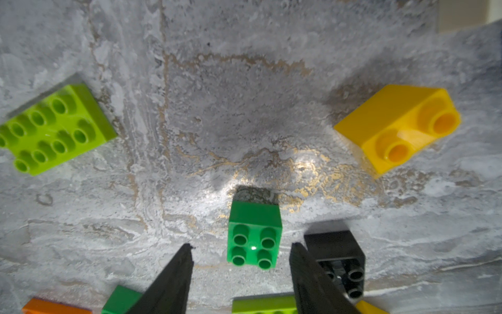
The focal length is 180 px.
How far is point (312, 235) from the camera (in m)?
0.124
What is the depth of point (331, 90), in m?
0.091
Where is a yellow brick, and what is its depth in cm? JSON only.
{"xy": [399, 127], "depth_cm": 6.7}
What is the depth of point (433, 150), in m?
0.098
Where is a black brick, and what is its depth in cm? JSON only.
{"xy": [335, 255], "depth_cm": 10.9}
